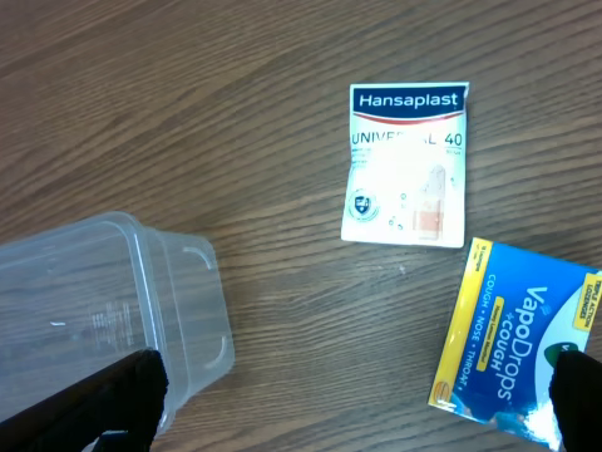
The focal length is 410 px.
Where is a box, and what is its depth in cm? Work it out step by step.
Position in the image: (529, 294)
Opposite edges: (494, 423), (540, 255)
Size in pixels = √((540 - 494)² + (423 - 255)²) = 174 px
Actual size ≈ 10.7 cm
Distance from the camera = focal length · actual size / size in pixels = 410 · 10.7 / 174 = 25.2 cm
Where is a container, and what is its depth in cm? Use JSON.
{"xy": [100, 289], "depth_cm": 35.1}
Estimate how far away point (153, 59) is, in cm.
35.7
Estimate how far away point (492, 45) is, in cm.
29.2
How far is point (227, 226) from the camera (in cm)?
32.9
